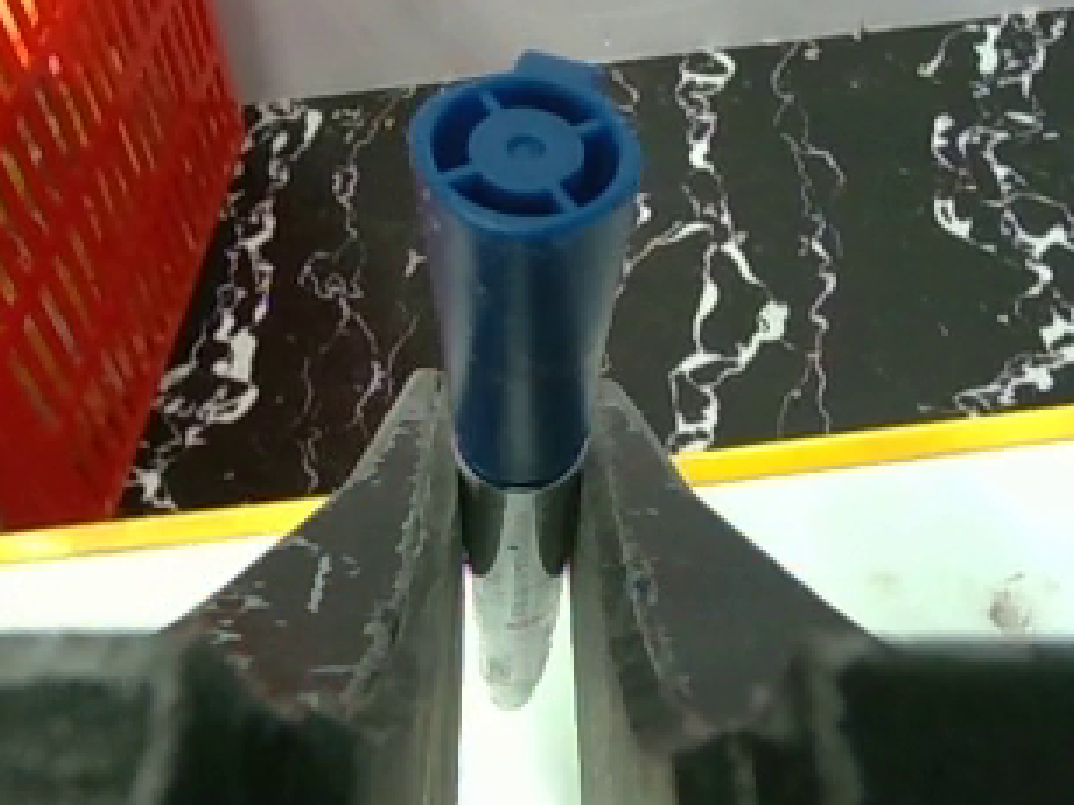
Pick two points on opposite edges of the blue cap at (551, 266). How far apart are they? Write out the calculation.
Physical span ≈ 1.2 cm
Opposite edges: (435, 285), (622, 256)
Apparent span = √((622 − 435)² + (285 − 256)²) = 189 px
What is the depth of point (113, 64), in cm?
52.0
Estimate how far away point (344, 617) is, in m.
0.084
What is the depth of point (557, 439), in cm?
10.3
